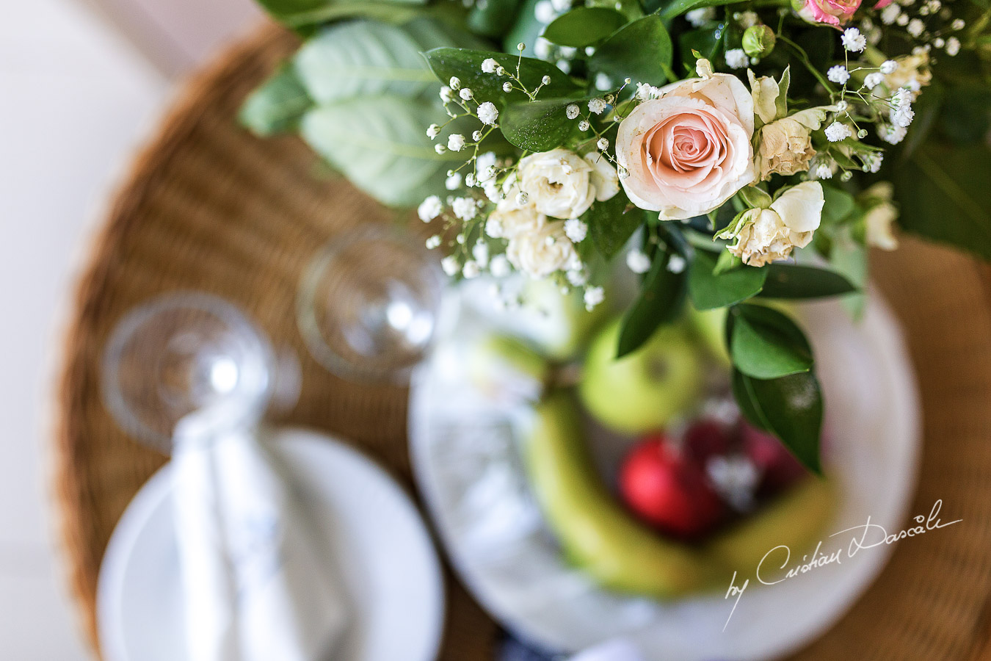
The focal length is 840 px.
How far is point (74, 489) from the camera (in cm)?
49.1
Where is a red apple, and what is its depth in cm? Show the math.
Location: (669, 490)
Opposite edges: (630, 452), (710, 529)
Size in the image = √((710 - 630)² + (529 - 452)²) = 111 px
Real size ≈ 6.1 cm
Depth = focal length · real size / size in the image = 840 · 6.1 / 111 = 46.2 cm
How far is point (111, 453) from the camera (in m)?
0.504
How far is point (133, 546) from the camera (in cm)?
45.7
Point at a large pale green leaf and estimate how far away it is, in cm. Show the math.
Location: (371, 59)
Opposite edges: (296, 70), (467, 39)
Size in the image = √((467 - 296)² + (70 - 39)²) = 174 px
Real size ≈ 7.8 cm
Depth = focal length · real size / size in the image = 840 · 7.8 / 174 = 37.7 cm
